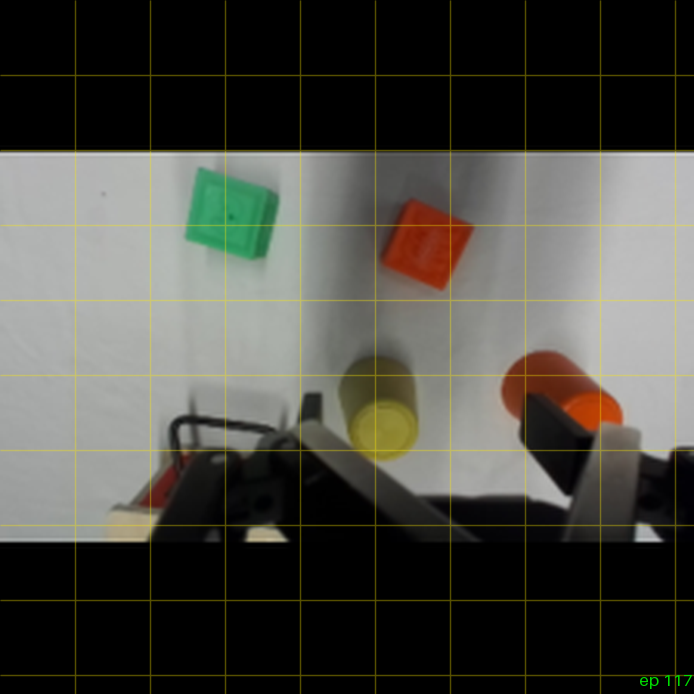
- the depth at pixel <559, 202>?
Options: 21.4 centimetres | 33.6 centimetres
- 33.6 centimetres
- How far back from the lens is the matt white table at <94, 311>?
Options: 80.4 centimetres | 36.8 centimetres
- 36.8 centimetres
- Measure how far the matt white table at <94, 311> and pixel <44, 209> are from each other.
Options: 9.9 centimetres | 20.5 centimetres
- 9.9 centimetres
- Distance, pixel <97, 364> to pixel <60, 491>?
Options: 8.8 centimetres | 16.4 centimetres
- 16.4 centimetres
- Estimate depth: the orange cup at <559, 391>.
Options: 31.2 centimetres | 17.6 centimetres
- 31.2 centimetres
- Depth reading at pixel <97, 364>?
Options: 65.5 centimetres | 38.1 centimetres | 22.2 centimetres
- 38.1 centimetres
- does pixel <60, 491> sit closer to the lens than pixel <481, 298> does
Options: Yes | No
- No
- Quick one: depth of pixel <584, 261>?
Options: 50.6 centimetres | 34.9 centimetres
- 34.9 centimetres
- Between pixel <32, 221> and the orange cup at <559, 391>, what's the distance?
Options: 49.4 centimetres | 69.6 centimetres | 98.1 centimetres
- 49.4 centimetres
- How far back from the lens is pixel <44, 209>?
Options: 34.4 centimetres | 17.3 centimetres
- 34.4 centimetres
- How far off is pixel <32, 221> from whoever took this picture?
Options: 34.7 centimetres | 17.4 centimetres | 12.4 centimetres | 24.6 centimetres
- 34.7 centimetres
